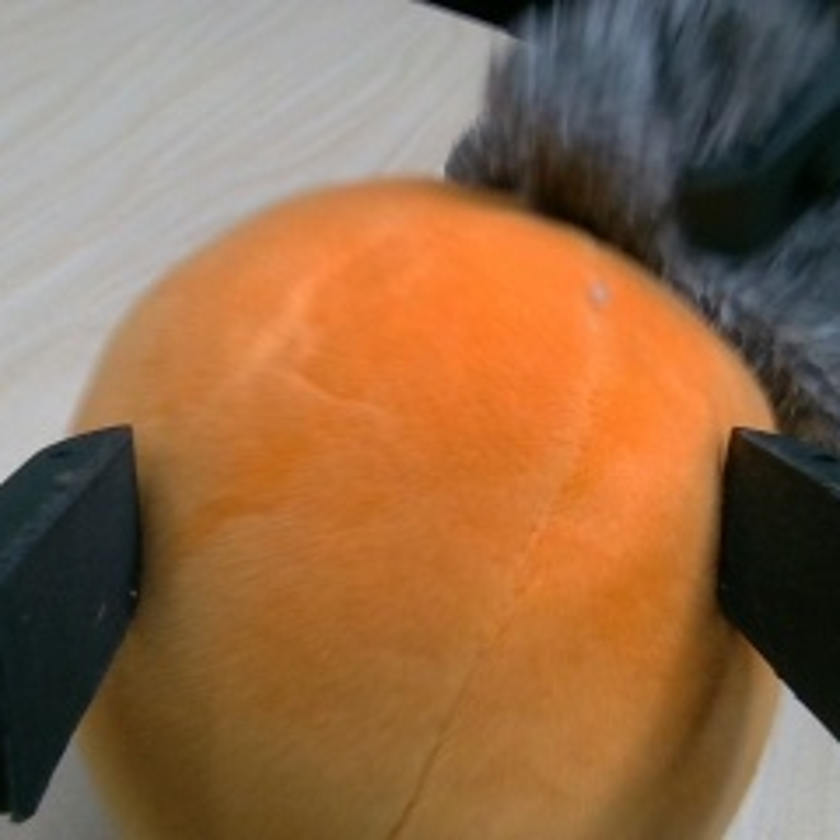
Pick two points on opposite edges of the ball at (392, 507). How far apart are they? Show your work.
True span ≈ 7.0 cm
Opposite edges: (145, 507), (715, 507)
Span in the image = 715 - 145 = 570 px
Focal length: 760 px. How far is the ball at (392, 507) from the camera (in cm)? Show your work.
Depth = focal length × true span / span in the image = 760 × 7.0 / 570 = 9.3 cm
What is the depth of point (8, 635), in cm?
6.2
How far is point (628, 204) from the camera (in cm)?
11.5
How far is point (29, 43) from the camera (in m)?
0.339
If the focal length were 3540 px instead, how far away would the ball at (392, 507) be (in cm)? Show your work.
Depth = focal length × true span / span in the image = 3540 × 7.0 / 570 = 43.5 cm
